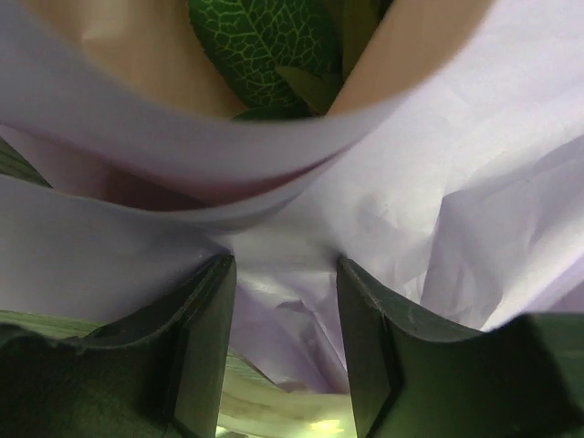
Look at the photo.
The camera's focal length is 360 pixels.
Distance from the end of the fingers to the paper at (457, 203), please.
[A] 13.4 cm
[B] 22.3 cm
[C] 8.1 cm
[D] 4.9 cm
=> C
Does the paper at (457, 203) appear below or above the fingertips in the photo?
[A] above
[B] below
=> A
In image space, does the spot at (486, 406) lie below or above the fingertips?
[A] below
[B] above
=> A
